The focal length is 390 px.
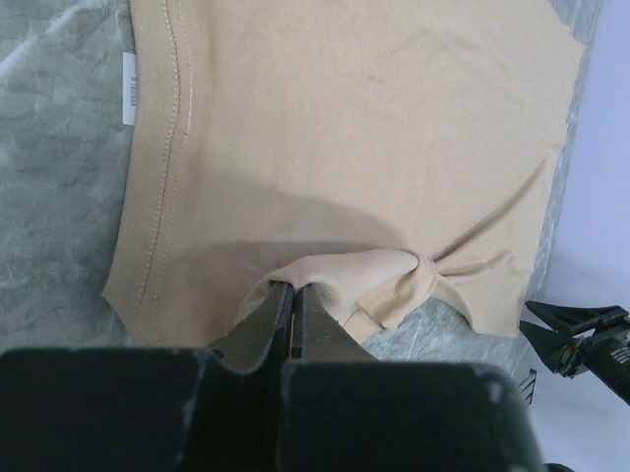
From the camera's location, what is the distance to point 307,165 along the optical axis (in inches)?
9.75

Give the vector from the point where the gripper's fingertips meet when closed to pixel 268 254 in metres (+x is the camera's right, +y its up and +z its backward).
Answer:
(-0.022, 0.008, -0.090)

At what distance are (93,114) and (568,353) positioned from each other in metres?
0.619

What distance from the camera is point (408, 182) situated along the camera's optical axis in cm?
33.0

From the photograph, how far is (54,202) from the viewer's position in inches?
6.15

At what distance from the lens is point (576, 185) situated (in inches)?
27.11

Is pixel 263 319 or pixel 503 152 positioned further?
pixel 503 152

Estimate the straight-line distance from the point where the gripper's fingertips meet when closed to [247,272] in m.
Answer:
0.088

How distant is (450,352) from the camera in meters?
0.459

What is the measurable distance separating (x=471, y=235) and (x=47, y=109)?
410 mm

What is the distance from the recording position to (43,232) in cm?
15.6

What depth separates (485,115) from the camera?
0.410 metres

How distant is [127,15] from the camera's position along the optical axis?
163mm

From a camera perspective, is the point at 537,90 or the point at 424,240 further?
the point at 537,90

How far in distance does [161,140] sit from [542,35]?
0.518 metres

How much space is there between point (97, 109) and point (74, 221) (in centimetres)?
4.9

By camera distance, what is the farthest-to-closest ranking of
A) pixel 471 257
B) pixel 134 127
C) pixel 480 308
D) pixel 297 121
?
pixel 480 308 → pixel 471 257 → pixel 297 121 → pixel 134 127

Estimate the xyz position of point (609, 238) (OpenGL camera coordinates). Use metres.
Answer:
(0.512, 0.000, -0.658)

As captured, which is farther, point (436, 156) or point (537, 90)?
point (537, 90)

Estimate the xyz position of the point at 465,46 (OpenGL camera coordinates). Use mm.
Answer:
(141, 179, -356)

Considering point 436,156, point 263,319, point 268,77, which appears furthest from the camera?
point 436,156

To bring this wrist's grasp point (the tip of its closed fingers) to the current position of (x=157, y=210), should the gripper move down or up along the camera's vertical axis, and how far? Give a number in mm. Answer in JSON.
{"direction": "up", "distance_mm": 31}

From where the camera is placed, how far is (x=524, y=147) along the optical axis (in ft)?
1.663

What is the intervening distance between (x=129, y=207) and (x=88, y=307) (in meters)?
0.048

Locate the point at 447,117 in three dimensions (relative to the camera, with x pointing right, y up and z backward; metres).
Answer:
(0.124, 0.113, -0.356)

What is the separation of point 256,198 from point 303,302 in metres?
0.124

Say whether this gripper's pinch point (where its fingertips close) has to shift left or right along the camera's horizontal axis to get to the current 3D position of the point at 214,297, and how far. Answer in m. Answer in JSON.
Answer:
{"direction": "left", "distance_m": 0.050}
